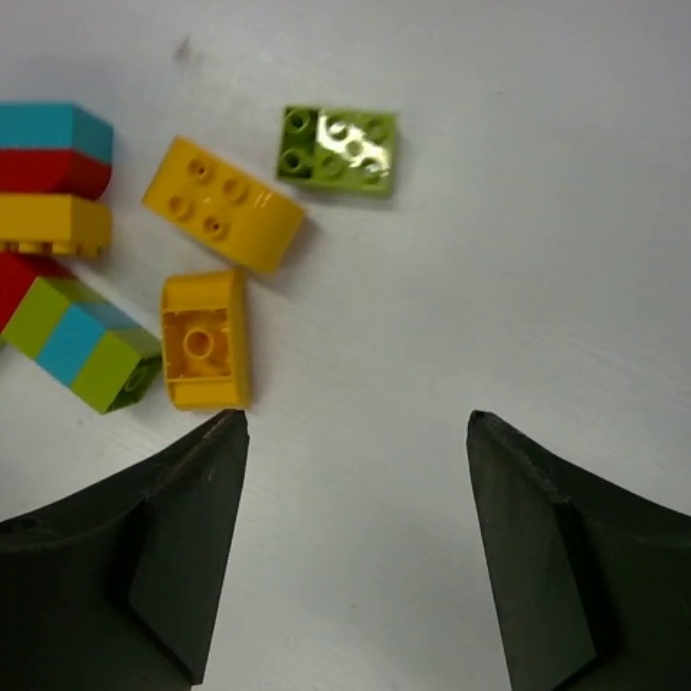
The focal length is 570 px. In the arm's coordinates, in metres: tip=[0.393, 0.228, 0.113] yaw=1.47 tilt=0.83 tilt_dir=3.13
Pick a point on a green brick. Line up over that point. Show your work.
Green brick: pixel (339, 150)
Going straight down, the gripper lands at: (382, 382)
Error right in the picture ≈ -0.016 m
Error up in the picture ≈ 0.097 m
Picture right, in the arm's axes = (cos(yaw), sin(yaw)) = (cos(1.47), sin(1.47)) = (0.101, 0.995)
Picture up, in the arm's axes = (-sin(yaw), cos(yaw)) = (-0.995, 0.101)
Move = error right · picture right + error up · picture up = -0.016 · (0.101, 0.995) + 0.097 · (-0.995, 0.101) = (-0.098, -0.006) m
Goal = tip + move = (0.393, 0.228) + (-0.098, -0.006) = (0.295, 0.222) m
Length of the move = √((-0.098)² + (-0.006)²) = 0.098 m
Lined up already (within 0.02 m)? 0.098 ≥ 0.02, so no
